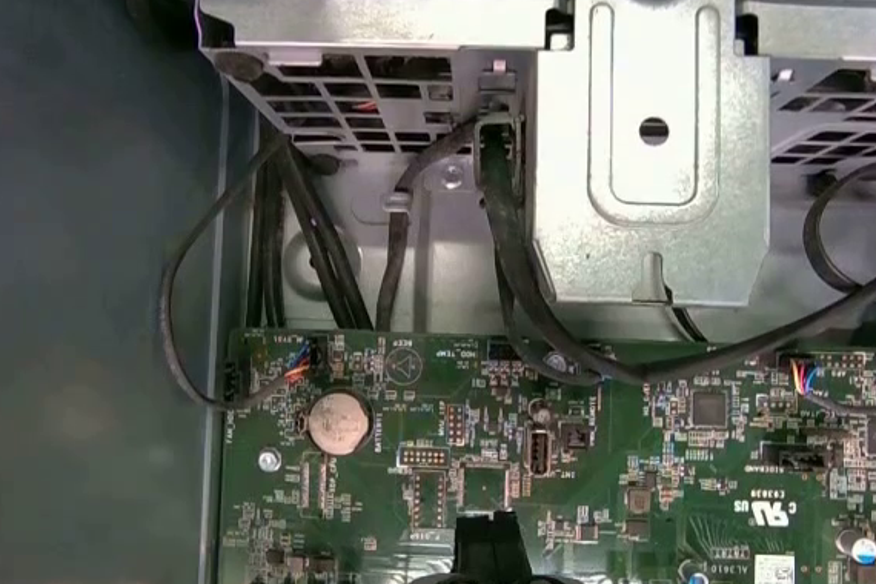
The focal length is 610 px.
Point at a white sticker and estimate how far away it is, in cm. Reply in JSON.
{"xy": [772, 569], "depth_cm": 19.9}
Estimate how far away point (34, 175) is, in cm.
11.6
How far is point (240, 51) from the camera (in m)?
0.13
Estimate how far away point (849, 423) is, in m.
0.20
